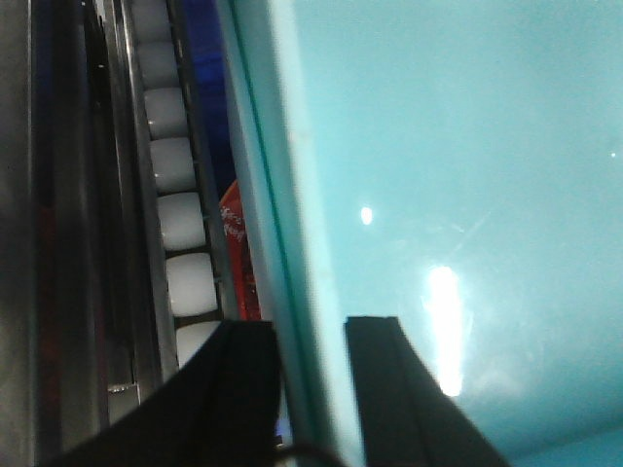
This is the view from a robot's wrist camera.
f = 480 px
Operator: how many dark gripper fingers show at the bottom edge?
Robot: two
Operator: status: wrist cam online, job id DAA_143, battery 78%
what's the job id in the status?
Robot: The job id is DAA_143.
Operator: Quick check: how far is the point at column 64, row 260 from the spot @ column 175, row 204 in centimetres? Leave out the unit.
Robot: 6.4
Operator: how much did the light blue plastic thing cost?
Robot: can't tell from the photo
Operator: Compared with the point at column 480, row 443, is the point at column 64, row 260 farther from the camera? (yes/no)
Robot: Yes.
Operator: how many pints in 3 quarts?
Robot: 6 pints
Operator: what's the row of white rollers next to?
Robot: It's next to dark metal rails.
Operator: What distance separates the point at column 286, row 253 from the camera in centimetres? Leave out the unit.
Robot: 10.5
